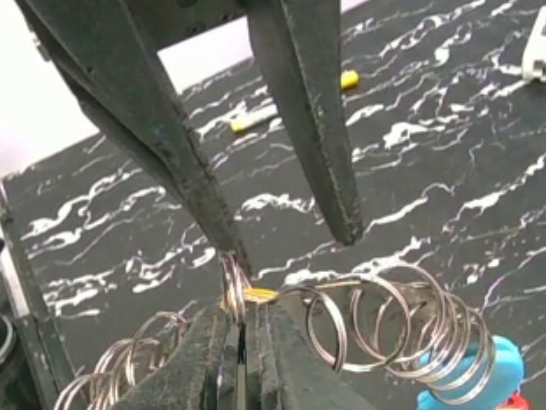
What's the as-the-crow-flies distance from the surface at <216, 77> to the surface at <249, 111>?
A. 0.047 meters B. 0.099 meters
B. 0.099 meters
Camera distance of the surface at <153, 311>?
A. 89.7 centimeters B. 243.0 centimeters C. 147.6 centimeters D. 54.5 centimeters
D. 54.5 centimeters
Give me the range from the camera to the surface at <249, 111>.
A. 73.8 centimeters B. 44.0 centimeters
A. 73.8 centimeters
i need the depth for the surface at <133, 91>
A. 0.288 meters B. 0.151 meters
B. 0.151 meters
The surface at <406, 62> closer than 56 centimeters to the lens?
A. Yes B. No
B. No
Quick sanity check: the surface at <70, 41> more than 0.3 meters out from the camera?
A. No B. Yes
A. No
